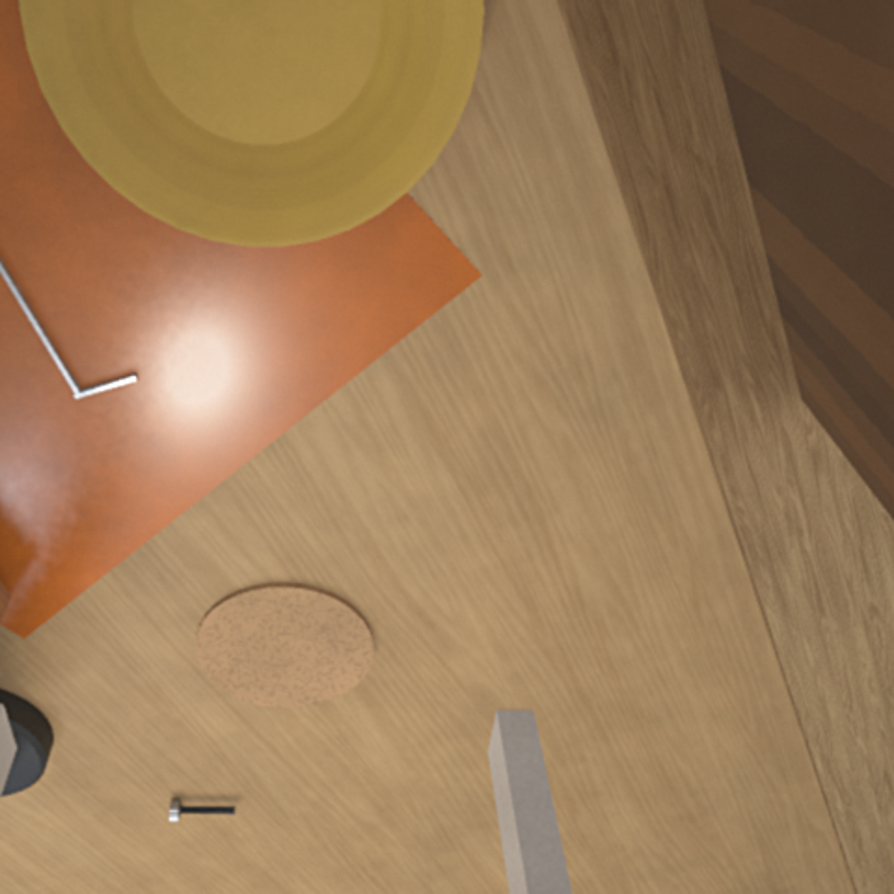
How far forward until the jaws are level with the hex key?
About 26.7 cm.
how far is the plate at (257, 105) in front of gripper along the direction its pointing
About 26.6 cm.
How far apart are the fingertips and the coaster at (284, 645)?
About 39.0 cm.
